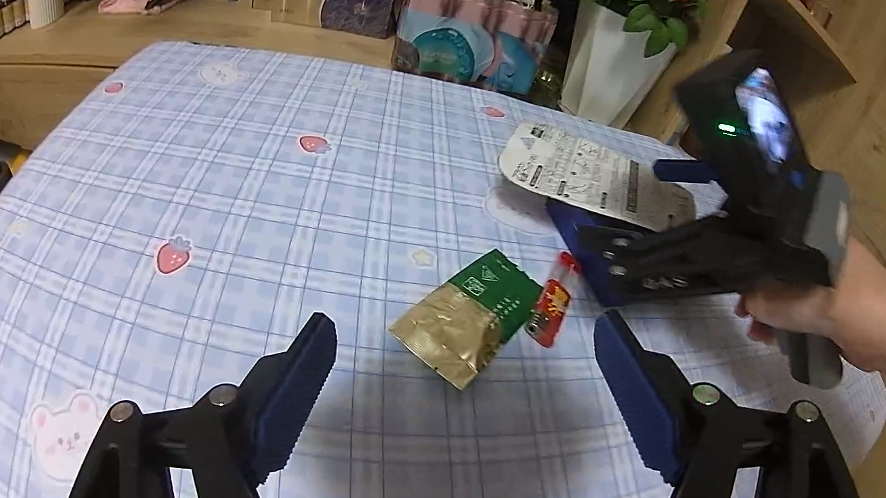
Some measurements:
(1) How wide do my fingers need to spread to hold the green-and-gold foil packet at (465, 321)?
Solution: 5.4 centimeters
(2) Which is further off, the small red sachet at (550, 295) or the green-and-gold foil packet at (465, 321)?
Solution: The small red sachet
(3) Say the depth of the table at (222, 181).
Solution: 26.1 centimeters
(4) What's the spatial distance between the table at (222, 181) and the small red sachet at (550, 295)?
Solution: 25.7 centimeters
